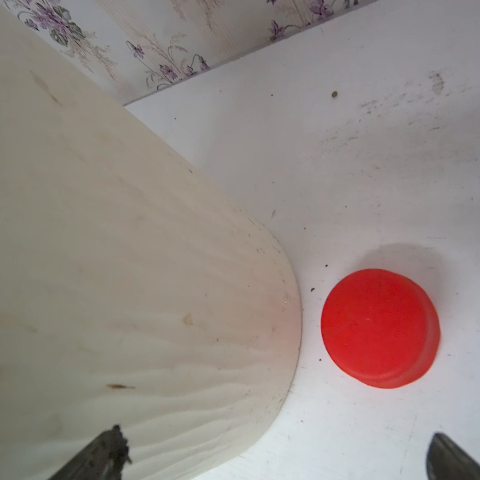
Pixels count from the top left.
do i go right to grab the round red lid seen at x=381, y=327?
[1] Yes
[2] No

[1]

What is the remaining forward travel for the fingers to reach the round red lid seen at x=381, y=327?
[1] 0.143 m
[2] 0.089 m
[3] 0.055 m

[2]

